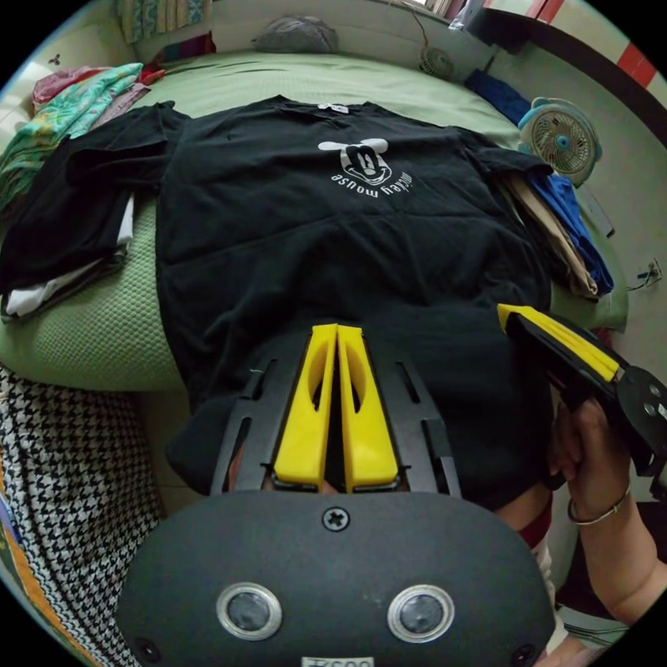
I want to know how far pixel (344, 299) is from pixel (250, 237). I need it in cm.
~10.7 centimeters.
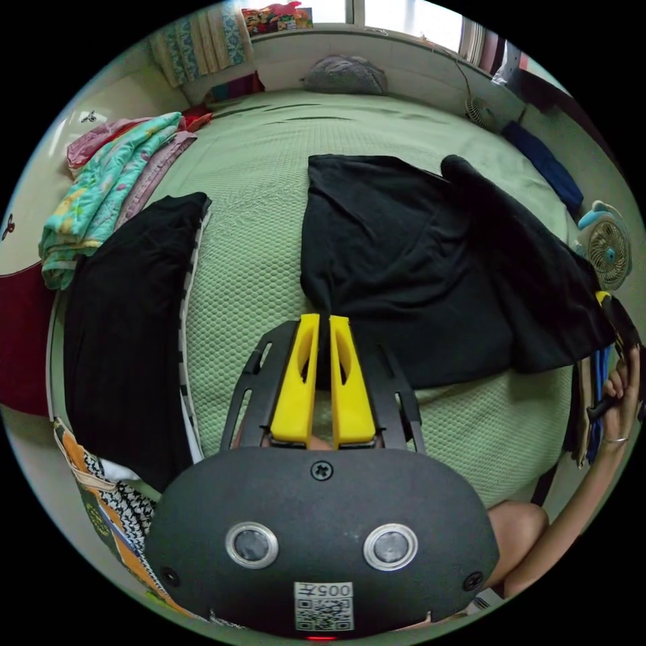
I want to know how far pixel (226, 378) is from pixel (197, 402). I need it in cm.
~6.1 centimeters.
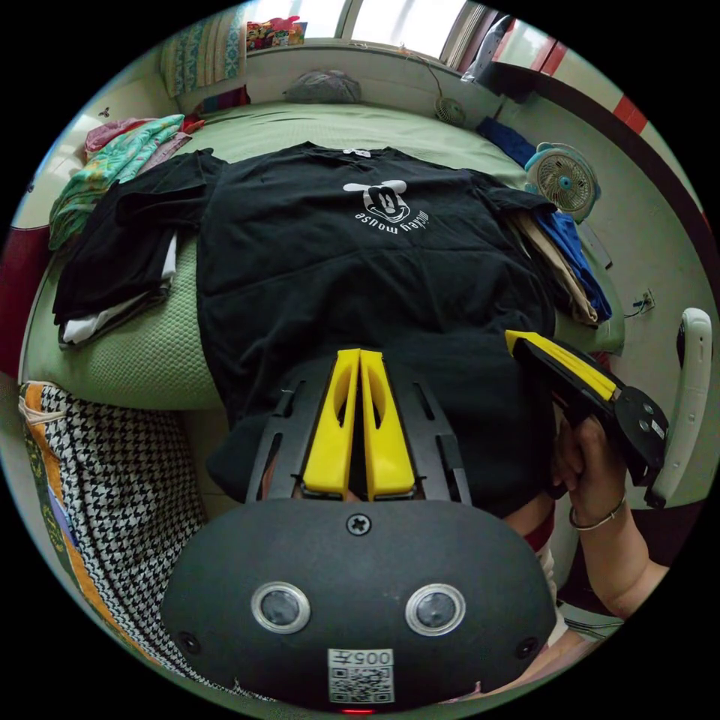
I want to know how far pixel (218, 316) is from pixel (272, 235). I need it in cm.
~11.2 centimeters.
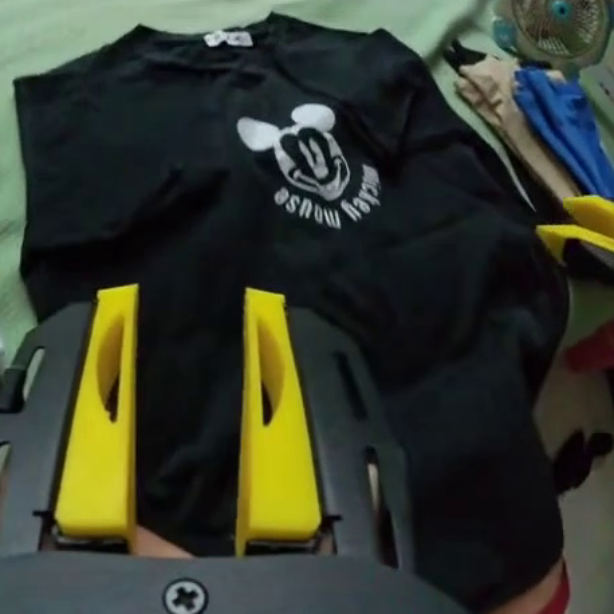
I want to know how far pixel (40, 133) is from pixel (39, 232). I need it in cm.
~9.5 centimeters.
